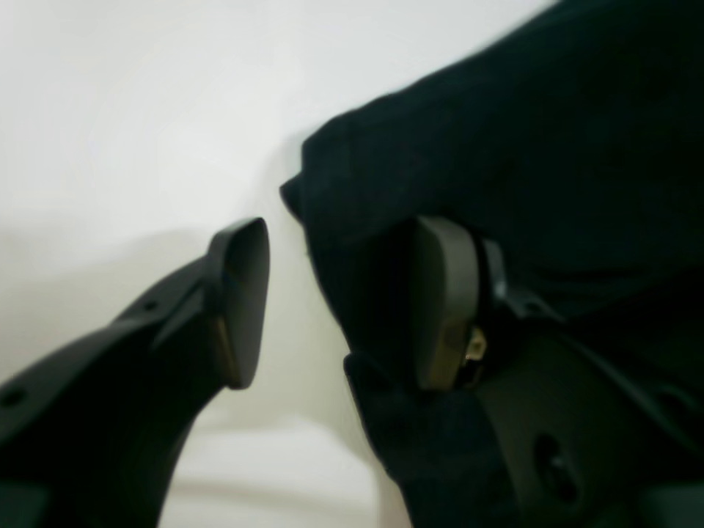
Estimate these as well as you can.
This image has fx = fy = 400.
depth to pixel x=159, y=246 (centimeters) ... 18.8
viewer distance to pixel x=338, y=34 (centimeters) ... 13.4
pixel x=543, y=193 camera depth (centimeters) ... 12.1
closest between pixel x=149, y=416 and pixel x=88, y=170 ... pixel x=149, y=416
